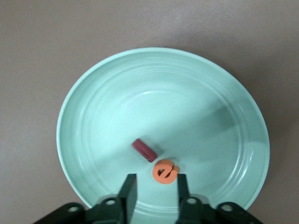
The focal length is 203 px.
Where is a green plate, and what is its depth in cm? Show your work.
Location: (100, 101)
Endpoints: (62, 166), (258, 109)
Apparent span = √((258 - 62)² + (166 - 109)²) = 204 px
Real span ≈ 19.0 cm
Depth = focal length · real span / apparent span = 203 · 19.0 / 204 = 18.9 cm
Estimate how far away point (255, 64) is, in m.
0.175
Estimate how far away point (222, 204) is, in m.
0.111
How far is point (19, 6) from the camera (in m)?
0.185
